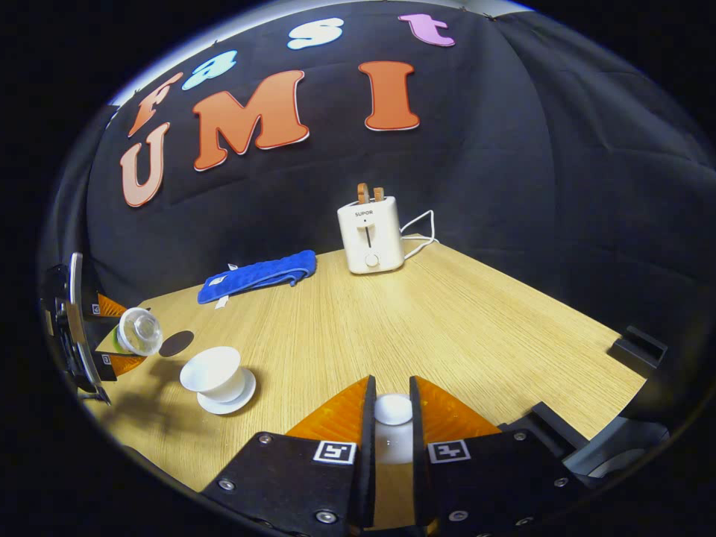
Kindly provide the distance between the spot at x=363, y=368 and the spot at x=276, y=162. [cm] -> They're about 70.7 centimetres apart.
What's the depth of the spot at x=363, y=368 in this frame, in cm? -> Looks like 24.5 centimetres.
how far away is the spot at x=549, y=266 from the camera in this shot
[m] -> The camera is 0.608 metres from the spot at x=549, y=266.
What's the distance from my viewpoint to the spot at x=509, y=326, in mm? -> I'd say 248 millimetres.
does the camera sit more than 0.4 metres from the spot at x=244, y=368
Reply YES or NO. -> NO
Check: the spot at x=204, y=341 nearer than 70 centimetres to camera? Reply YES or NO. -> YES
